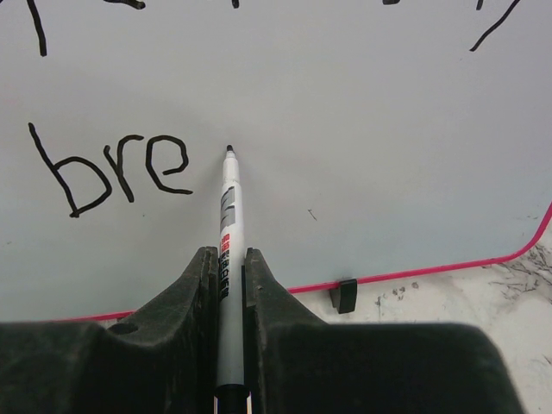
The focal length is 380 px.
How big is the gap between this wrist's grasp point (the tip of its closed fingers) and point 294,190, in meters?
0.090

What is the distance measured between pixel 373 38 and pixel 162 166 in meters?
0.126

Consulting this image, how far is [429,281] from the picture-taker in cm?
32.2

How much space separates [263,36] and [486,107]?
0.137 metres

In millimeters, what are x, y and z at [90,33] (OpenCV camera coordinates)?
(-81, -76, 157)

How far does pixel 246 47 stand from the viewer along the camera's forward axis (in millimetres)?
175

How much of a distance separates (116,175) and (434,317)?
26.7cm

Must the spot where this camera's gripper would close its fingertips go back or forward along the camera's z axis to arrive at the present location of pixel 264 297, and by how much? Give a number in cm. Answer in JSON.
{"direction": "back", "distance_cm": 5.4}

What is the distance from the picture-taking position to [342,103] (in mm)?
202

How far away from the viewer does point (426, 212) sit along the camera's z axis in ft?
0.858

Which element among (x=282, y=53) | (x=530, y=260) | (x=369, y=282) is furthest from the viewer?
(x=530, y=260)

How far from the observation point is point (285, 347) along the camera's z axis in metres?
0.039

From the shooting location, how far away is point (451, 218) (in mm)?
269

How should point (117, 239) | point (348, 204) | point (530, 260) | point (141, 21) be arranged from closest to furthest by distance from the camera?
point (141, 21) < point (117, 239) < point (348, 204) < point (530, 260)

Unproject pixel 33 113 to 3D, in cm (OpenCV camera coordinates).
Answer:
(-11.7, -4.5, 17.0)

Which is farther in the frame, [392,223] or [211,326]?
[392,223]

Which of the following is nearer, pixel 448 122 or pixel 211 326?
pixel 211 326

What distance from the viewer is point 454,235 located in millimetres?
281

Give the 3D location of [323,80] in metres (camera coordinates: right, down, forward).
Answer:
(0.024, -0.064, 0.192)

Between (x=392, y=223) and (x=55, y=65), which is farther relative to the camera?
(x=392, y=223)

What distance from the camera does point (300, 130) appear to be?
20.6 cm

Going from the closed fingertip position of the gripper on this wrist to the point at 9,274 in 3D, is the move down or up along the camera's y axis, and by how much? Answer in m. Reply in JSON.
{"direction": "down", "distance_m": 0.022}

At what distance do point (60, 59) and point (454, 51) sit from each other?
19.2cm

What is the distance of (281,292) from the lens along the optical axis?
9.8 cm

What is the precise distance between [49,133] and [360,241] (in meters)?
0.200

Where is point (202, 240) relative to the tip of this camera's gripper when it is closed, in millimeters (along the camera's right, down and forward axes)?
(-30, 1, 87)

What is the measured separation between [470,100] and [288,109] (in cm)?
10.5
